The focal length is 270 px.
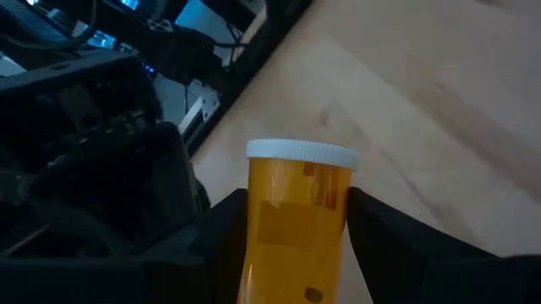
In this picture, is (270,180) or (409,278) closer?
(409,278)

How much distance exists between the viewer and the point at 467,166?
0.182m

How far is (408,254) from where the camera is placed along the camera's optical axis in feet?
0.211

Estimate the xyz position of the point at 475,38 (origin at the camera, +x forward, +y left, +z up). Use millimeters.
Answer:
(208, -155, 89)

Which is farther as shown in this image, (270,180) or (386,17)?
(386,17)

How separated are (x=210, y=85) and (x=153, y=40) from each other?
0.389 feet

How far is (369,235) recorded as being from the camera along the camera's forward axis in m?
0.084

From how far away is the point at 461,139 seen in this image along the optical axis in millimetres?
190

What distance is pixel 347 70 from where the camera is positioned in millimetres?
301

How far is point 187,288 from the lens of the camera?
0.164 ft

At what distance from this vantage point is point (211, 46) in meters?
0.458

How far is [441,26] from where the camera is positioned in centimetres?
23.3

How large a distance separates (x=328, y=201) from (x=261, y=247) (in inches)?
1.07

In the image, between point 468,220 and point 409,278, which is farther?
point 468,220

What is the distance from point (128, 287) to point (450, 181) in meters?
0.206

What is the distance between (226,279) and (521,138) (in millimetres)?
193

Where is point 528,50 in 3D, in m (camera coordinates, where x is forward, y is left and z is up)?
(0.179, -0.169, 0.069)

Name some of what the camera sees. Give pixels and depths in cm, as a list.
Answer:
- white cap (301, 152): 8.8 cm
